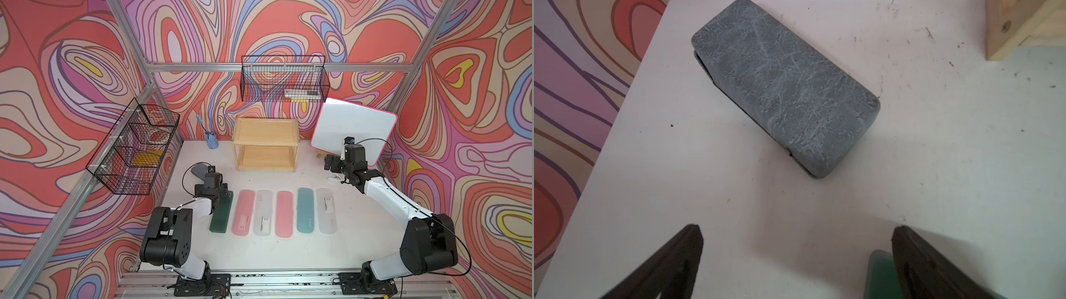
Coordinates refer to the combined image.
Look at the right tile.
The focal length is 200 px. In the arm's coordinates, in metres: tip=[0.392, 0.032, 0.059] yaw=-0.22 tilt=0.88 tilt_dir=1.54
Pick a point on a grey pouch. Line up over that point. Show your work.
Grey pouch: at (784, 87)
Where the gripper would land: (813, 229)
Gap right in the picture: about -0.014 m
Gap up in the picture: about 0.089 m
Picture right, in the arm's axes = (cos(yaw), sin(yaw)) = (cos(-0.22), sin(-0.22)) = (0.976, -0.218)
Picture up, in the arm's axes = (-sin(yaw), cos(yaw)) = (0.218, 0.976)
Move = gap right * picture right + gap up * picture up = -0.014 * (0.976, -0.218) + 0.089 * (0.218, 0.976) = (0.006, 0.090) m
Target = tip + move = (0.392, 0.032) + (0.006, 0.090) = (0.398, 0.122) m
Length of the move = sqrt(0.006^2 + 0.090^2) = 0.090 m
Already lined up (within 0.02 m)? 0.090 >= 0.02, so no
